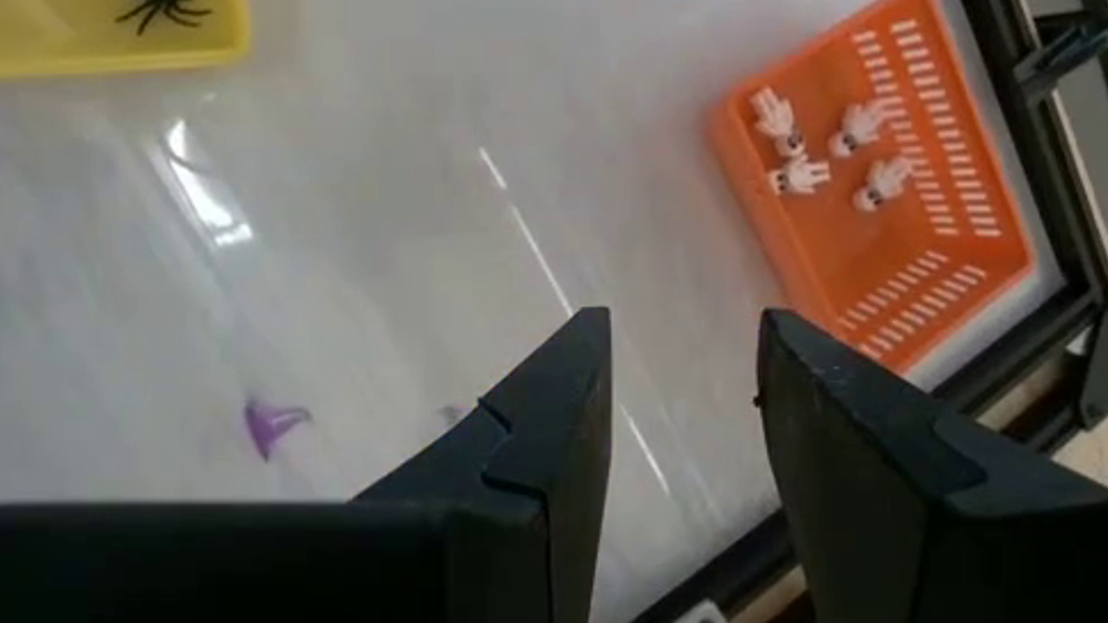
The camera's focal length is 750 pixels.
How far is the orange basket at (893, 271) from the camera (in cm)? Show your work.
True size: about 15.1 cm
Edges: (808, 45), (954, 328)
Apparent size = sqrt((954 - 808)^2 + (328 - 45)^2) = 318 px
Depth = focal length * true size / apparent size = 750 * 15.1 / 318 = 35.6 cm
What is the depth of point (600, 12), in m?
0.33
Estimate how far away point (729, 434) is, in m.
0.38
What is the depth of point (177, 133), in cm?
27.9
